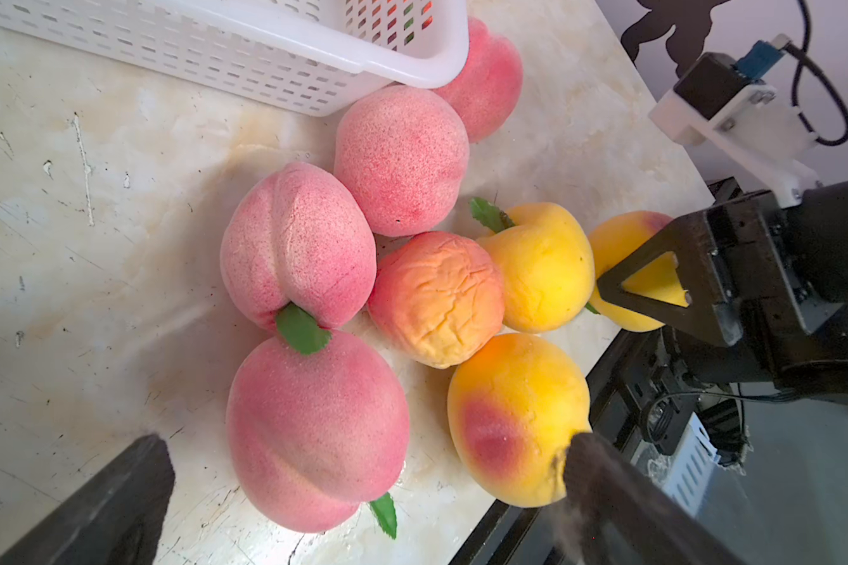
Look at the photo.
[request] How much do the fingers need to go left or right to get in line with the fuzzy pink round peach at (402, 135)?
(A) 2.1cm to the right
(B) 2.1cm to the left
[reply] A
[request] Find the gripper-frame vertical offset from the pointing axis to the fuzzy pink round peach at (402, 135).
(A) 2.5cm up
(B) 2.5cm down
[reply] A
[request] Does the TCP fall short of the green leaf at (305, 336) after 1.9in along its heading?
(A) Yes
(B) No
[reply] A
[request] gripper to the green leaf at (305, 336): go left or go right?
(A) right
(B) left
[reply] B
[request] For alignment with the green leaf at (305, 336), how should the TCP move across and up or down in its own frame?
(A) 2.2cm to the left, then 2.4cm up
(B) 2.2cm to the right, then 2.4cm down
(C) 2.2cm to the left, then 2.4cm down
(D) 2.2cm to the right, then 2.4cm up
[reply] C
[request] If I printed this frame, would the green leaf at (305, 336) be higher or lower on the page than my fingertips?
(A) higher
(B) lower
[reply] A
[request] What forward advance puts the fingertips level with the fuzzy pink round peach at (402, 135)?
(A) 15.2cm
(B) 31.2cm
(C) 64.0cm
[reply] A
